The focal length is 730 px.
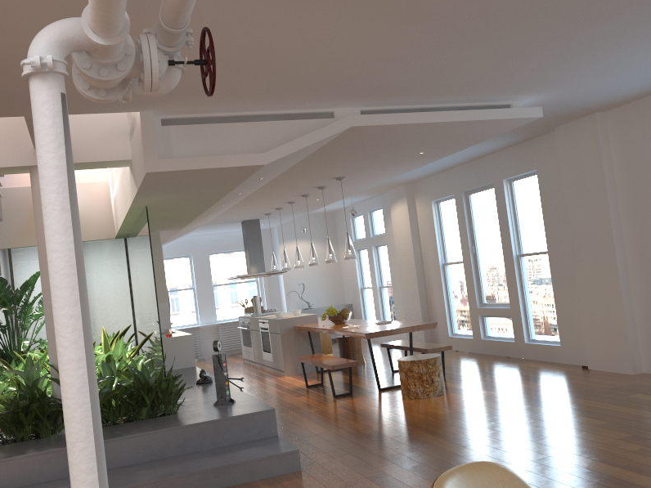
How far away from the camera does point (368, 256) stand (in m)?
14.0

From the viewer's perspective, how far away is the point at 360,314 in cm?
1477

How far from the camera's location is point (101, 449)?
2.31 m

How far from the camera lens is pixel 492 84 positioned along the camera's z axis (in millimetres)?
5654

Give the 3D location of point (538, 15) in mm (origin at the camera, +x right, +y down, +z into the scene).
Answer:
(1220, -1307, 4116)

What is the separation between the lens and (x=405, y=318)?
40.7 feet

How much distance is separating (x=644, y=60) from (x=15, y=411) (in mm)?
5610

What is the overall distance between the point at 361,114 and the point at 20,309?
18.9 ft

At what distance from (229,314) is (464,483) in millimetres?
13410

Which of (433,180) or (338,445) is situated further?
(433,180)

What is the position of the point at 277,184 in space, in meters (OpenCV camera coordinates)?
(-0.57, -0.71, 8.61)

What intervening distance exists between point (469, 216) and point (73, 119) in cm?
600

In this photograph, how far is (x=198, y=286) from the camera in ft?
49.6

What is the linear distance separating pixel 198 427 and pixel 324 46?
10.2ft

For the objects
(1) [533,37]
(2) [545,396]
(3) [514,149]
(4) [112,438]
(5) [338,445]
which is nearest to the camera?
(1) [533,37]

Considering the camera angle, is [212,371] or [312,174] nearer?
[312,174]

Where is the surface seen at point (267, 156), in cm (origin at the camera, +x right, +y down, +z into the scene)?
(-43, -66, 549)

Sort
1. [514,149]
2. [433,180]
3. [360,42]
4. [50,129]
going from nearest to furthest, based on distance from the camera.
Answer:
[50,129] < [360,42] < [514,149] < [433,180]

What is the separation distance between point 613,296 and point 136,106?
16.8 ft

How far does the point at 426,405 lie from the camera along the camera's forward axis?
7.07 metres

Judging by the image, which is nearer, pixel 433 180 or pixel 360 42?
pixel 360 42

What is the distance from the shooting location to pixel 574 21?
14.1 feet

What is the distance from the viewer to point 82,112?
5041 mm
